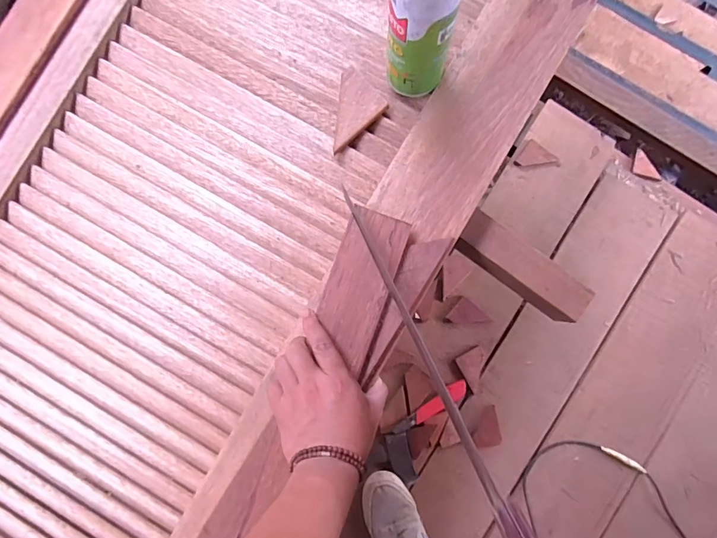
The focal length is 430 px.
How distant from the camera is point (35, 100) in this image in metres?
0.512

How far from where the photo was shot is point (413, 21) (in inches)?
14.58

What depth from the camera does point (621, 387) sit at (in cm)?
93.6

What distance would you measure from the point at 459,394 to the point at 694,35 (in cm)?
124.1

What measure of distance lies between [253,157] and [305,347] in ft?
0.771

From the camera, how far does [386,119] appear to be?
505mm

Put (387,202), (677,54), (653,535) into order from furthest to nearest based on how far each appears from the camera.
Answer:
(677,54), (653,535), (387,202)

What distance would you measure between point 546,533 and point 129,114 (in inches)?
42.49

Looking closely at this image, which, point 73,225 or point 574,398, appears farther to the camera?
point 574,398

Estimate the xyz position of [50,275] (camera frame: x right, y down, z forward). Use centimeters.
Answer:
(-36.8, 0.7, 51.8)

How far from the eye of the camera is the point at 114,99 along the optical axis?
0.526 m

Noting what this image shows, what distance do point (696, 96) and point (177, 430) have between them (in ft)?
4.735

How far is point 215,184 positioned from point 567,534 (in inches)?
38.73

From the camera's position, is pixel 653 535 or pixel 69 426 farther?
pixel 653 535

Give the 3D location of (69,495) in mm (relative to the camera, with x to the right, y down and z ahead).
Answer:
(-333, 261, 499)

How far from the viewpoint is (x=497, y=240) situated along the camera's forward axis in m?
0.530

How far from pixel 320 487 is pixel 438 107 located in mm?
405

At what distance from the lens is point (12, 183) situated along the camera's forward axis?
1.692 ft

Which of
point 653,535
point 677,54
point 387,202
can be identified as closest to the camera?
point 387,202

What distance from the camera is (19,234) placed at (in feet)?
1.709

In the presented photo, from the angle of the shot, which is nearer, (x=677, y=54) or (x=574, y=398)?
(x=574, y=398)

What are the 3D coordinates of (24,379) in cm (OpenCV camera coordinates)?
(-39.9, 13.2, 51.8)

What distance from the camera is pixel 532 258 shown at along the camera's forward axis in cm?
53.1
